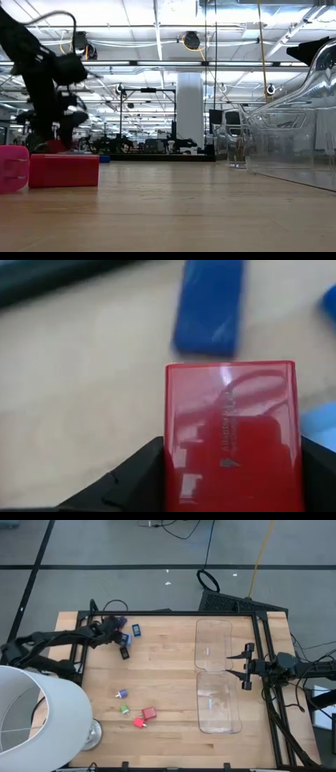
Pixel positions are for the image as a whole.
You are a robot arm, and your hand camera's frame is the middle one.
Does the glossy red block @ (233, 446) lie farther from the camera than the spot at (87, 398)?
No

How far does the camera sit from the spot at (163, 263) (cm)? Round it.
20 cm

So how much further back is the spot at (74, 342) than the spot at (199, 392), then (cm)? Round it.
10 cm

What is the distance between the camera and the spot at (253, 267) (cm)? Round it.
18 cm

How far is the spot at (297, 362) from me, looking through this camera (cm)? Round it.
16 cm

